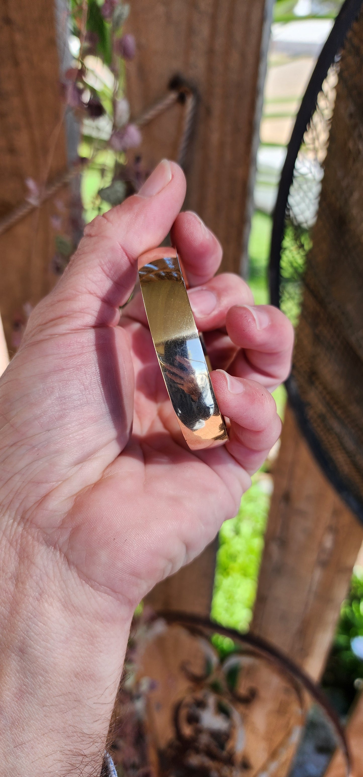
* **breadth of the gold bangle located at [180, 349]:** 14mm.
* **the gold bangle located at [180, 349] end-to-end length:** 63mm.
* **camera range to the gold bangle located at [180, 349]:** 192mm.
